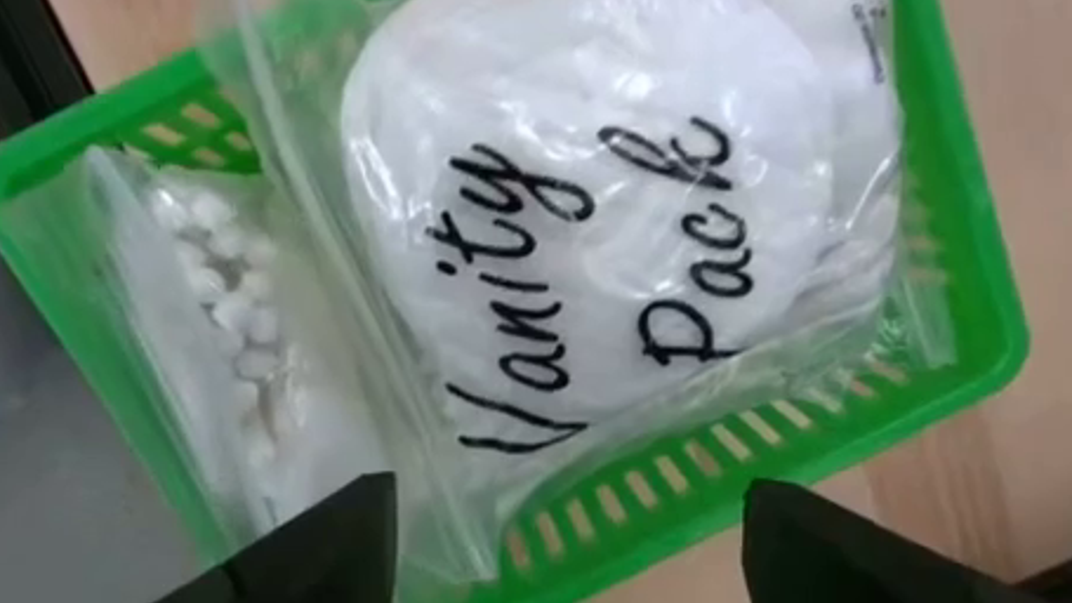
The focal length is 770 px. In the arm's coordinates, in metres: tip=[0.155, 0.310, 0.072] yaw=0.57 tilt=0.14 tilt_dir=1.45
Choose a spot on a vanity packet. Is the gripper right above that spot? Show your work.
Vanity packet: pixel (616, 227)
Spot straight below the gripper: (512, 362)
Offset right in the picture ≈ 0.003 m
Offset up in the picture ≈ 0.038 m
Picture right, in the arm's axes = (cos(yaw), sin(yaw)) = (cos(0.57), sin(0.57)) = (0.842, 0.540)
Picture up, in the arm's axes = (-sin(yaw), cos(yaw)) = (-0.540, 0.842)
Move = offset right × picture right + offset up × picture up = 0.003 × (0.842, 0.540) + 0.038 × (-0.540, 0.842) = (-0.018, 0.034) m
Target = tip + move = (0.155, 0.310) + (-0.018, 0.034) = (0.137, 0.344) m
Distance to move = √((-0.018)² + 0.034²) = 0.038 m
Lined up (within 0.02 m)? 0.038 ≥ 0.02, so no
